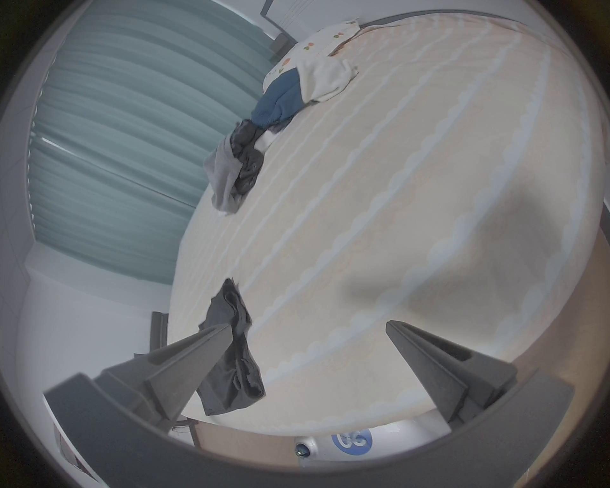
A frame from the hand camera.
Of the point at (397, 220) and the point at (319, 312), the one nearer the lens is the point at (397, 220).
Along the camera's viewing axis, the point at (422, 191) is 125 millimetres out.
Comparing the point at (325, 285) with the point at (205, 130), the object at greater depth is the point at (205, 130).
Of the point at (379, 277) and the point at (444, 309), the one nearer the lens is the point at (444, 309).
